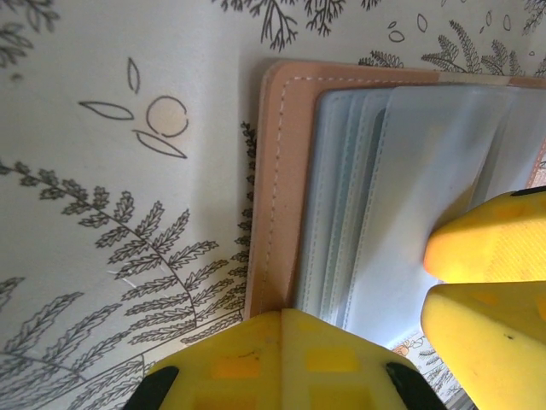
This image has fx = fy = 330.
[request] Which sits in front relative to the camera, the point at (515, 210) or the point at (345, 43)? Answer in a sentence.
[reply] In the comparison between the point at (515, 210) and the point at (345, 43), the closer to the camera is the point at (345, 43).
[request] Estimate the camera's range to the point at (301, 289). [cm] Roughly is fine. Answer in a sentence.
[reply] In camera coordinates, the point at (301, 289) has a depth of 9 centimetres.
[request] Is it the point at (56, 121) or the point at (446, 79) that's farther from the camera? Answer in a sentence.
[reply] From the camera's viewpoint, the farther of the point at (56, 121) and the point at (446, 79) is the point at (446, 79).
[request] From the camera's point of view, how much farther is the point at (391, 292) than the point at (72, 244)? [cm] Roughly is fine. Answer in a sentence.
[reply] Seen from the camera, the point at (391, 292) lies further off than the point at (72, 244) by about 6 centimetres.
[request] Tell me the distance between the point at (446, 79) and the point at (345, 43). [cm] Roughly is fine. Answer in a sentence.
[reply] Taking depth into account, the point at (446, 79) and the point at (345, 43) are 5 centimetres apart.
